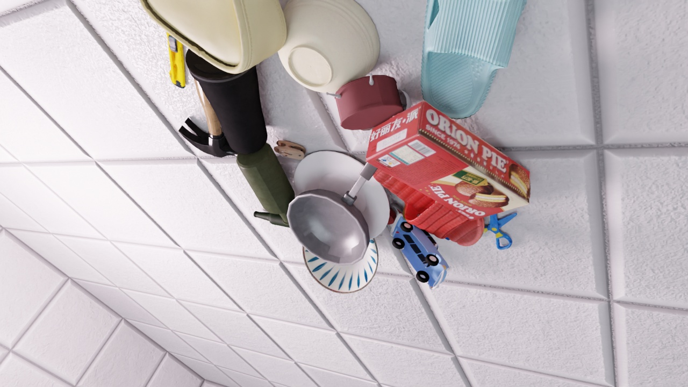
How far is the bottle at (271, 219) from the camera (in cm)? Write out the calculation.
Edges: (254, 216), (287, 223)
Actual size ≈ 7.7 cm
Size in pixels = √((287 - 254)² + (223 - 216)²) = 34 px
Focal length ≈ 490 px
Distance from the camera = focal length · actual size / size in pixels = 490 · 7.7 / 34 = 111.0 cm
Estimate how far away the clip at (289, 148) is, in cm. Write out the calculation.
Edges: (274, 147), (304, 156)
Actual size ≈ 6.1 cm
Size in pixels = √((304 - 274)² + (156 - 147)²) = 31 px
Distance from the camera = focal length · actual size / size in pixels = 490 · 6.1 / 31 = 96.4 cm
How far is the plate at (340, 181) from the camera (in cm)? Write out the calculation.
Edges: (297, 166), (388, 219)
Actual size ≈ 20.8 cm
Size in pixels = √((388 - 297)² + (219 - 166)²) = 105 px
Distance from the camera = focal length · actual size / size in pixels = 490 · 20.8 / 105 = 97.1 cm
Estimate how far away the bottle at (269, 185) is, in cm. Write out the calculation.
Edges: (258, 150), (286, 226)
Actual size ≈ 16.1 cm
Size in pixels = √((286 - 258)² + (226 - 150)²) = 81 px
Distance from the camera = focal length · actual size / size in pixels = 490 · 16.1 / 81 = 97.4 cm
